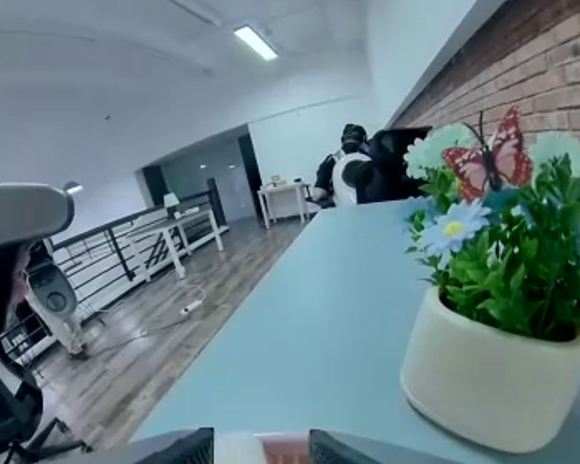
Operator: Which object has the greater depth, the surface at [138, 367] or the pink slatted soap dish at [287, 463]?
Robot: The surface at [138, 367]
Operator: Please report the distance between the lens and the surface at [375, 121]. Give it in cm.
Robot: 468.2cm
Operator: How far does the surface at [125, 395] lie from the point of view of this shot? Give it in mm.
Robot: 1179mm
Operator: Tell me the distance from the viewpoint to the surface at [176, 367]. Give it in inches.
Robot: 55.5in
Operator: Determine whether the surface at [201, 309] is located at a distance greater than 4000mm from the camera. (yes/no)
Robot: No
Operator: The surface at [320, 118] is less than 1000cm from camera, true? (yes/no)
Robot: Yes
